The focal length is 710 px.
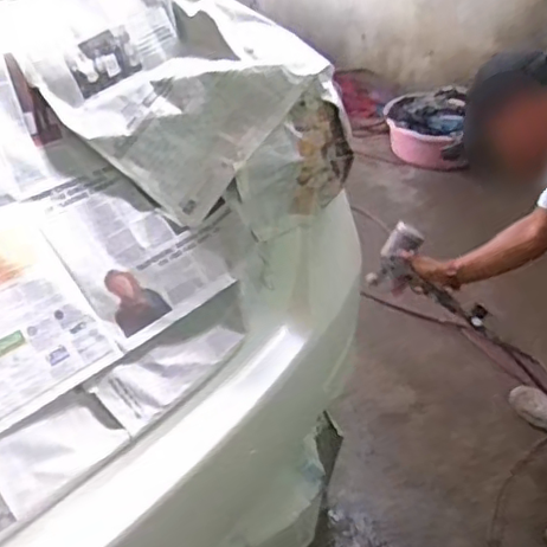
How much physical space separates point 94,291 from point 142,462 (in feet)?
0.950

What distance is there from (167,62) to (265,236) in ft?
1.156

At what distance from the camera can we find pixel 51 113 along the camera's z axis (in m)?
1.087

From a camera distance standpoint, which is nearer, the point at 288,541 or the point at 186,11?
the point at 186,11

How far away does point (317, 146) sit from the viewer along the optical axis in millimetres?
1210

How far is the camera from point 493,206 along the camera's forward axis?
181.8 cm

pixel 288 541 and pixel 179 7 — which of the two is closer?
pixel 179 7

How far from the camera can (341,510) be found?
1650 mm

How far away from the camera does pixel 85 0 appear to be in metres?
1.135

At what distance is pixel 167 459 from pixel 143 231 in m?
0.369

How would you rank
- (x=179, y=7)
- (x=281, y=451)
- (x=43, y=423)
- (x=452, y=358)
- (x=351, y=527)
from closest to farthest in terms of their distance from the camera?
(x=43, y=423) < (x=179, y=7) < (x=281, y=451) < (x=351, y=527) < (x=452, y=358)

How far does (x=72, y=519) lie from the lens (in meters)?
1.045

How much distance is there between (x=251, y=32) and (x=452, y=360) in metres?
1.306

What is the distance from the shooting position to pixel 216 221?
1175 mm

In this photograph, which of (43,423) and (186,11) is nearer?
(43,423)

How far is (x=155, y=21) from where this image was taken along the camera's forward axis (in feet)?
4.044

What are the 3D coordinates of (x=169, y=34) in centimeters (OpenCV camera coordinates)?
(-18.2, -42.0, 125.7)

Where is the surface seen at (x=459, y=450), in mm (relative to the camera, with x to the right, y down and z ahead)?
(474, 450, 1789)

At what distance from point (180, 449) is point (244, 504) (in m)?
0.340

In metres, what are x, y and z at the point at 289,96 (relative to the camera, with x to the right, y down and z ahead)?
(0.026, -0.292, 1.173)

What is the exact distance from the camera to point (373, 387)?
1.925 m

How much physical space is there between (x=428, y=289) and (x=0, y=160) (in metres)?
1.073

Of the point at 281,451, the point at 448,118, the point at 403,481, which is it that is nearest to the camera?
the point at 281,451
